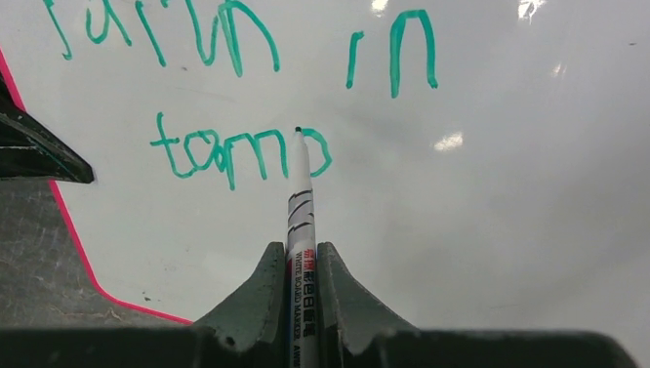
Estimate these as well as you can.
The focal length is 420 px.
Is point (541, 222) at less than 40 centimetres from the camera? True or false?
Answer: True
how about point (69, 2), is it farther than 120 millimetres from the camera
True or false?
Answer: True
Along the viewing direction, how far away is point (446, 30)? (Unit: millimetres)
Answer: 175 millimetres
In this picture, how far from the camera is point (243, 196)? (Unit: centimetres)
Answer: 24.9 centimetres
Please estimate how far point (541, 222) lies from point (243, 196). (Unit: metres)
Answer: 0.161 metres
